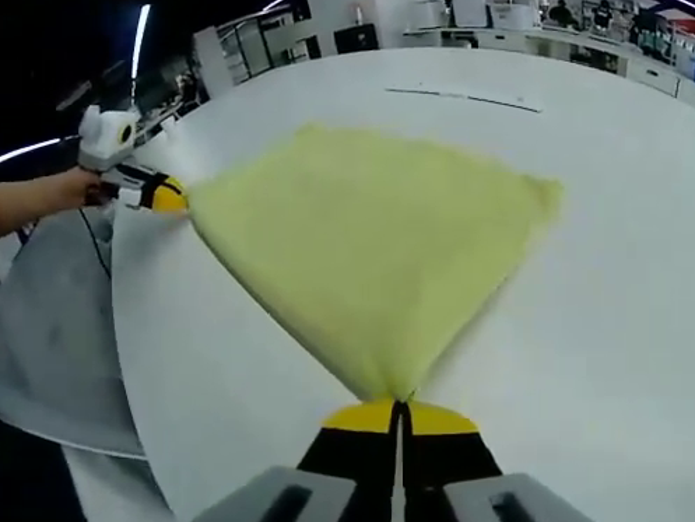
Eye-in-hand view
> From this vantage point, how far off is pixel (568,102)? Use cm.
32 cm from the camera.
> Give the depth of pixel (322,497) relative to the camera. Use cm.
Approximately 5 cm.
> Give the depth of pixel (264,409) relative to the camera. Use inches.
About 6 in.
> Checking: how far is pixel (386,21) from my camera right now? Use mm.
Estimated at 2034 mm.
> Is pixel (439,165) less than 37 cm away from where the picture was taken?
yes
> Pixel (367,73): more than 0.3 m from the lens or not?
yes
